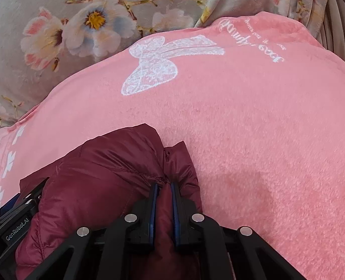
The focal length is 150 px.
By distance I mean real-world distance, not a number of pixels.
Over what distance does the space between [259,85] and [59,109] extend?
43.1cm

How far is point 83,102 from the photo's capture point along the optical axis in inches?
11.32

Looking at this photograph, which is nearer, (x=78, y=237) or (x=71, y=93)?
(x=78, y=237)

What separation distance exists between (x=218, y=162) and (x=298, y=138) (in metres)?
0.087

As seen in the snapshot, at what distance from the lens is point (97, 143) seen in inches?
5.16

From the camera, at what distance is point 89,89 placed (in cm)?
30.9

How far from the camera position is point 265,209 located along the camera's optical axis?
3.58 inches

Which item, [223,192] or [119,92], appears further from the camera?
[119,92]

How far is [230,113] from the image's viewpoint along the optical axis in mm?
158

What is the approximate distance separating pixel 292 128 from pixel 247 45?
0.234 metres

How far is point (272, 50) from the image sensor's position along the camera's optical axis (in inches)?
9.11

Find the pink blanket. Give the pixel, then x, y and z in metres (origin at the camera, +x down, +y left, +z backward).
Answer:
[265, 132], at (-0.009, -0.090, -0.131)

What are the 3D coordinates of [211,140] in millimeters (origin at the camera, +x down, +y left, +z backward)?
(0, -37, -144)

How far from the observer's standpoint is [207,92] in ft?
0.623

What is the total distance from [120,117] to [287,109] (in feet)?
0.718

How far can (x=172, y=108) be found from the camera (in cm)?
19.0

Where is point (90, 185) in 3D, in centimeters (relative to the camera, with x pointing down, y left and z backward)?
(3.3, 6.0, -9.9)

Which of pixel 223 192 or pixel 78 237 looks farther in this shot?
pixel 223 192

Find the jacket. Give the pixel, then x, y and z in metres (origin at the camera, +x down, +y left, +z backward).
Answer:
[104,172], at (0.025, 0.052, -0.111)
